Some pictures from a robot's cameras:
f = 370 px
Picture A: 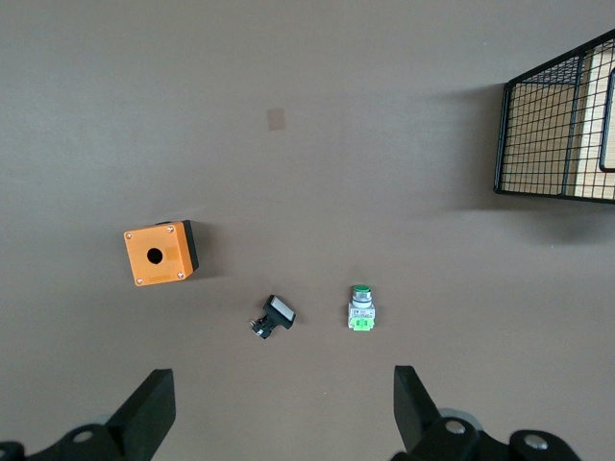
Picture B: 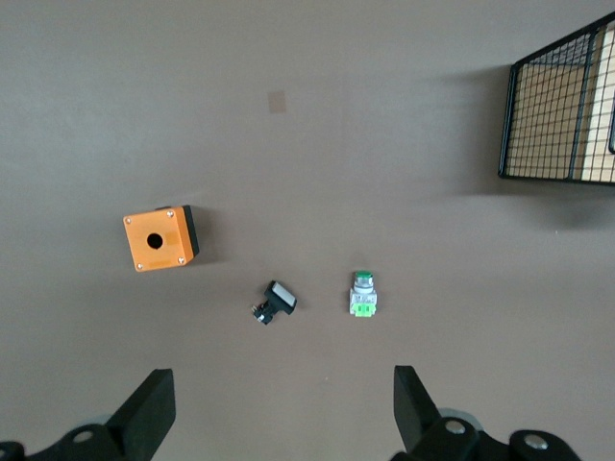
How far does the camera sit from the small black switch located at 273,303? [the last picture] It's 21.3 inches away.
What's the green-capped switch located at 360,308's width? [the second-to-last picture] About 1.6 inches, judging by the image.
